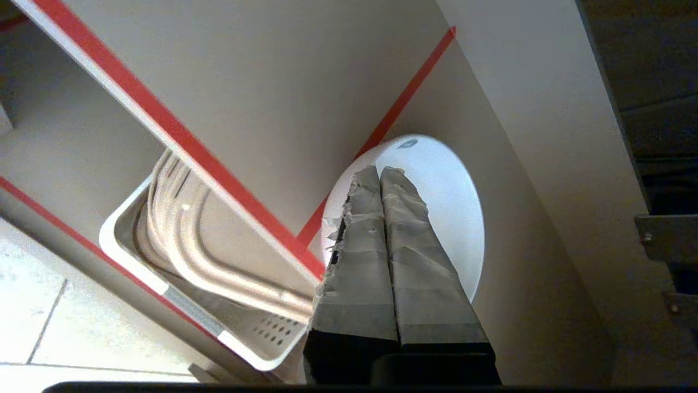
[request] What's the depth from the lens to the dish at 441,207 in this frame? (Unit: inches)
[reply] 9.2in
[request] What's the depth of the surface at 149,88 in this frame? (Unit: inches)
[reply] 6.7in
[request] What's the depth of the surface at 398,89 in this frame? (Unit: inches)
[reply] 11.2in
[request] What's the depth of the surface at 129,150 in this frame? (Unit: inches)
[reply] 20.5in
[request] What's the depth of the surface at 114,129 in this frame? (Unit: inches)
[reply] 20.2in
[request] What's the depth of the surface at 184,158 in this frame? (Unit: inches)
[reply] 7.3in
